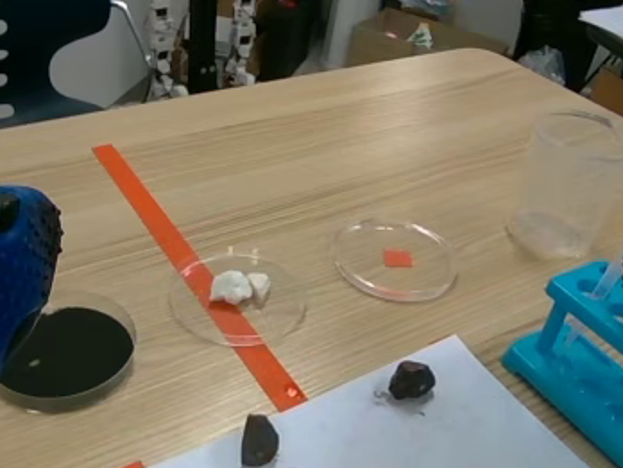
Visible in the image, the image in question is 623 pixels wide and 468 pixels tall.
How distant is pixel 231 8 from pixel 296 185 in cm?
159.3

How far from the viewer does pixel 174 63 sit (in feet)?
6.75

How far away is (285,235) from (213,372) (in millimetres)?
148

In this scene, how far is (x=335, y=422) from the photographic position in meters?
0.40

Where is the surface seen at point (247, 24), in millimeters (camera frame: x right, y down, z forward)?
(-191, -624, 2072)

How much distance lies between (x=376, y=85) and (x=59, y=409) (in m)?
0.52

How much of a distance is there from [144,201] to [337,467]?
269mm

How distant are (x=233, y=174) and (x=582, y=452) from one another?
33.7cm

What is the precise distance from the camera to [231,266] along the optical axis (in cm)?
49.8

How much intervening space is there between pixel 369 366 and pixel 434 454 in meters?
0.07

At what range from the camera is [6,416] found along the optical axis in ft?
1.22

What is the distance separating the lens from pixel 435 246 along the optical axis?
1.808 ft

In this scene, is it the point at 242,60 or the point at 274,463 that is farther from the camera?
the point at 242,60

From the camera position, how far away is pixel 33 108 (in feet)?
3.91

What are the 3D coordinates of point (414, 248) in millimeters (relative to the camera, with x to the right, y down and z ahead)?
(78, 11, 545)

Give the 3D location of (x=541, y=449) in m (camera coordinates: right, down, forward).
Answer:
(0.128, 0.121, 0.406)

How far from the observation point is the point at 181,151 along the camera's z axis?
61.6 centimetres

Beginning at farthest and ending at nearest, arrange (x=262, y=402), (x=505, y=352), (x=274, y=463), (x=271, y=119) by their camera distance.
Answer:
1. (x=271, y=119)
2. (x=505, y=352)
3. (x=262, y=402)
4. (x=274, y=463)

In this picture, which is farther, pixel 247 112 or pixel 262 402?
pixel 247 112

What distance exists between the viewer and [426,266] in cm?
52.8

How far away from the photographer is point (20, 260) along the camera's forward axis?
0.10 meters

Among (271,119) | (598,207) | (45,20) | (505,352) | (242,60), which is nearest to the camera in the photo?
(505,352)

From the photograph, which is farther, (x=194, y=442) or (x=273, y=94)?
(x=273, y=94)
